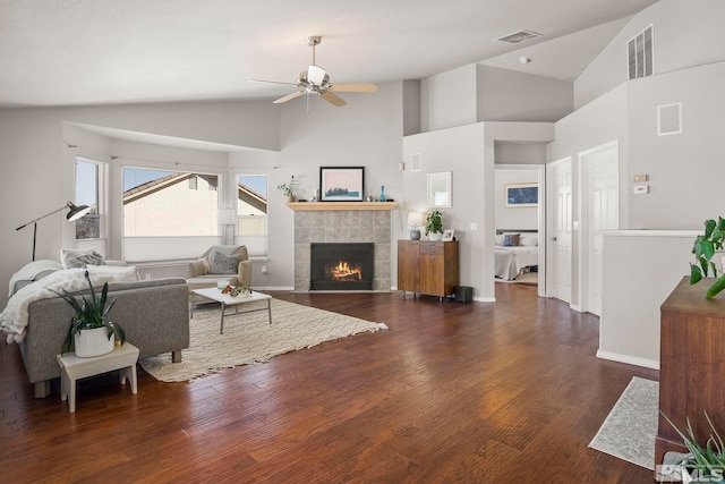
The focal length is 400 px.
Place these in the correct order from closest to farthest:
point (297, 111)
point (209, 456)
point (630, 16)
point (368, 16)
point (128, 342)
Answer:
1. point (209, 456)
2. point (128, 342)
3. point (368, 16)
4. point (630, 16)
5. point (297, 111)

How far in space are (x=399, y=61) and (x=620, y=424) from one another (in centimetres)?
518

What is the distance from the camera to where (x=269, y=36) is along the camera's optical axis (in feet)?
13.8

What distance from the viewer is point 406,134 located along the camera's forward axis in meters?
7.12

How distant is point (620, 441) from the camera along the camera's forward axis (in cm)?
222

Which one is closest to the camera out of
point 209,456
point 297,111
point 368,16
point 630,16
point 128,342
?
point 209,456

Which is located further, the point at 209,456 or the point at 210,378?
the point at 210,378

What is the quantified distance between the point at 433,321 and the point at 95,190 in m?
5.60

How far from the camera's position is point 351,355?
12.3 feet

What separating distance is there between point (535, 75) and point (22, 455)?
7385mm

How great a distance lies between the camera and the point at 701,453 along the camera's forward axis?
134cm

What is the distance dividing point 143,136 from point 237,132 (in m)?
1.48

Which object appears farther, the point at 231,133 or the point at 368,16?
the point at 231,133

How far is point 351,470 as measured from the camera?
1981 mm

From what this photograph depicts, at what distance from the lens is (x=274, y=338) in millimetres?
4234

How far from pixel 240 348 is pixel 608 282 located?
344 cm

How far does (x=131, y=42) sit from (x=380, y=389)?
3894mm

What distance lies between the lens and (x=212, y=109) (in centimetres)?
677

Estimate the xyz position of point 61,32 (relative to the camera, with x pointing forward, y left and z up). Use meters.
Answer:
(3.44, 2.59, 1.81)

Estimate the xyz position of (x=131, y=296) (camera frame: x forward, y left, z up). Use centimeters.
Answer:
(317, 183, -43)

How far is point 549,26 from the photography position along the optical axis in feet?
16.2

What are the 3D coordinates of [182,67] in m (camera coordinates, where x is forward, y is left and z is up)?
(4.70, 2.11, 2.05)

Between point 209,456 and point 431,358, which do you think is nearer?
point 209,456
